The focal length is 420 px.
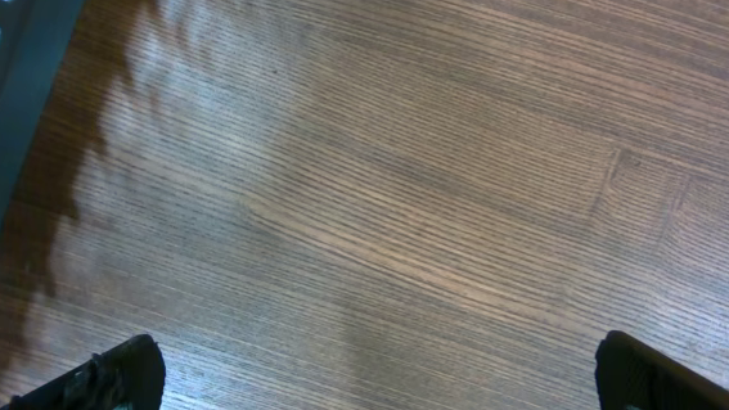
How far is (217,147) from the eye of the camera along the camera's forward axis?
210mm

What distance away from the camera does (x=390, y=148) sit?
0.206 m

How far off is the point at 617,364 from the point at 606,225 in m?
0.137

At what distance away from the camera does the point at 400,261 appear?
0.205m

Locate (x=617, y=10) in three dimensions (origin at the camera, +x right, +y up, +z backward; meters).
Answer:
(0.125, 0.096, -0.201)

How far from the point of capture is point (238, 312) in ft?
0.685

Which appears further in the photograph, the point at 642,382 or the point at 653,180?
the point at 653,180

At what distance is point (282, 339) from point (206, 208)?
75 millimetres

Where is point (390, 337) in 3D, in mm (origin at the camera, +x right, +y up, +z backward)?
(13, -66, -205)

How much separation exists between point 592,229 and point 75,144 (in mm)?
261

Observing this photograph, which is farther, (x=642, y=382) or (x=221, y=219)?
(x=221, y=219)

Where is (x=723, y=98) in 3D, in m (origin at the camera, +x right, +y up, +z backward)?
(0.177, 0.053, -0.198)

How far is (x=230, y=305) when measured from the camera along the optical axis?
0.209 meters

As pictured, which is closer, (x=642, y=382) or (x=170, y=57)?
(x=642, y=382)

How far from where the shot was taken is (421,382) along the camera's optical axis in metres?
0.204

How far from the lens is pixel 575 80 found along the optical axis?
202 mm

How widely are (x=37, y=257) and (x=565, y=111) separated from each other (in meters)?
0.273

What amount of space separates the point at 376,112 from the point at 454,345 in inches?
4.78

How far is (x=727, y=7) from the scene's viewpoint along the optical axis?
19.9cm

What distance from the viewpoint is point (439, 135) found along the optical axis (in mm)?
205

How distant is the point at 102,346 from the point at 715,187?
12.45 inches
